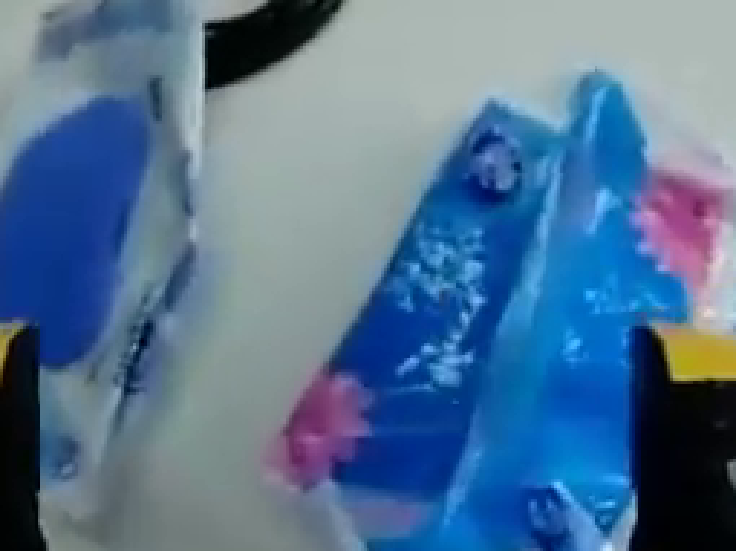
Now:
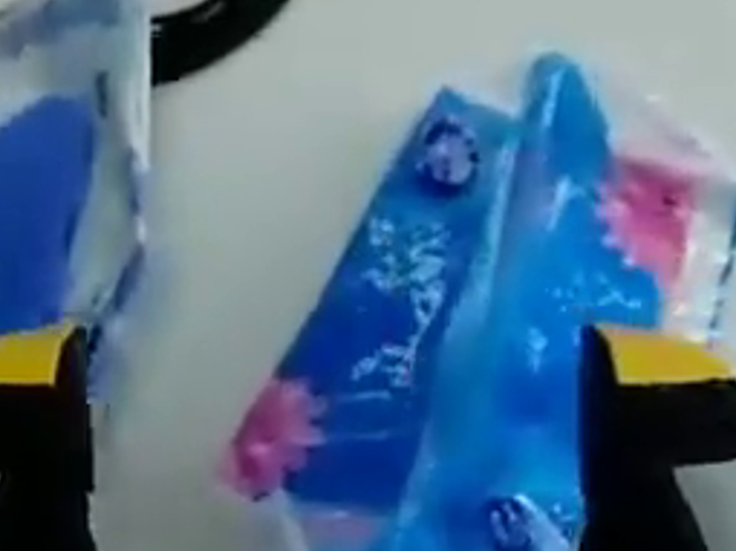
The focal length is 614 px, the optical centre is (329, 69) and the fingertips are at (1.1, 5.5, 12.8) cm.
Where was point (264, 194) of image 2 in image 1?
[313, 198]
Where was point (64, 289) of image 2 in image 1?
[114, 287]
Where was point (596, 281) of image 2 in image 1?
[630, 285]
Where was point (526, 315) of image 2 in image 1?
[565, 317]
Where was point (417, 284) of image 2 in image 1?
[461, 285]
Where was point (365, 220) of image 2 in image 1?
[412, 225]
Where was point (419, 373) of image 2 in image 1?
[466, 370]
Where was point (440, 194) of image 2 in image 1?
[485, 201]
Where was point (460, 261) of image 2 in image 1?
[505, 264]
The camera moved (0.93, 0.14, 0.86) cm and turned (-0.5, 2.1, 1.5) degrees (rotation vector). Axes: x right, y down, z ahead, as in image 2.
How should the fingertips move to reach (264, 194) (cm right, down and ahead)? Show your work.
In image 1: (313, 198)
Lens distortion: small
Without the rotation = (313, 198) rotated by (0.5, -2.1, -1.5) degrees = (294, 193)
Parallax in x = 294 - 264 = 30 px
Pixels from centre = 294 - 329 = -35 px
Depth = (focal length × move right - pixels from centre × move ahead) / parallax = (614 × 0.93 - (-35) × 0.86) / 30 = (571.02 - (-30.1)) / 30 = 601.12 / 30 = 20.0 cm
Right of the camera ≈ -2.2 cm
Down from the camera ≈ 4.2 cm
From the fingertips = (right, down, depth) - fingertips = (-2.2, 4.2, 20.0) - (1.1, 5.5, 12.8) = (-3.3, -1.3, 7.2) cm
Would the fingertips close on that exact spot? no
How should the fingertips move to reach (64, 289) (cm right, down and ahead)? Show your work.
In image 1: (114, 287)
Lens distortion: too large to triangulate
Depth ≈ 18.1 cm
Right of the camera ≈ -8.8 cm
Down from the camera ≈ 7.3 cm
From the fingertips = (right, down, depth) - fingertips = (-8.8, 7.3, 18.1) - (1.1, 5.5, 12.8) = (-9.9, 1.8, 5.3) cm
Would the fingertips close on that exact spot? no
